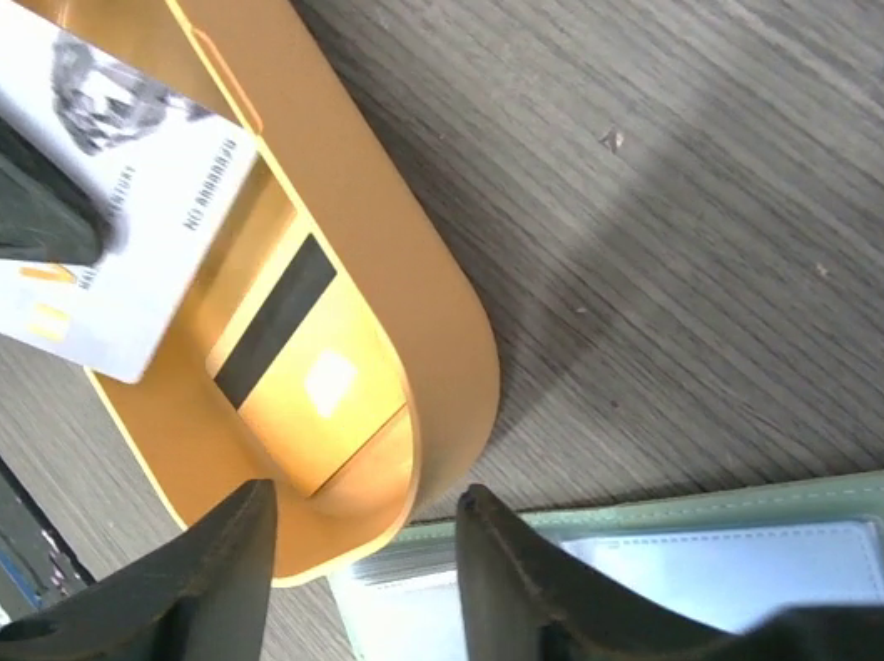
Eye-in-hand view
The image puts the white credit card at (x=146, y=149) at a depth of 151 millimeters.
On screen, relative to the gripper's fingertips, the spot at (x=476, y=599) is lower.
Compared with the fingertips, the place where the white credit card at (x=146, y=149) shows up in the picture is higher.
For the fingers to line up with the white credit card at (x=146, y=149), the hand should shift 45 millimeters left.
